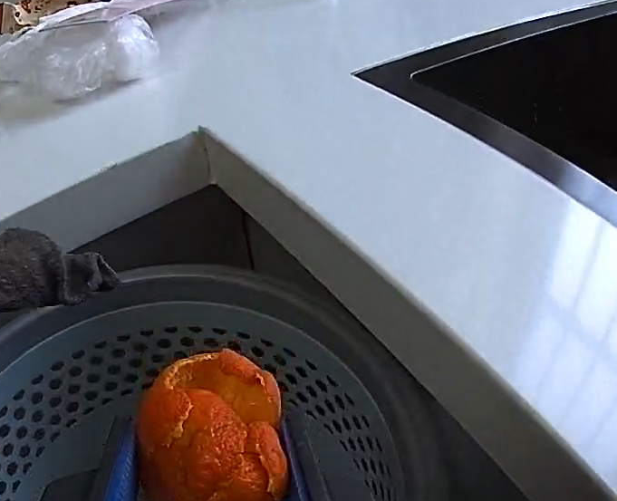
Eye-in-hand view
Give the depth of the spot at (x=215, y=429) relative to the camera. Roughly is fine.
0.10 m
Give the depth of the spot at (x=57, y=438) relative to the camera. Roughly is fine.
0.32 m
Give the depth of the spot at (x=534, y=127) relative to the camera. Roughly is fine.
0.41 m
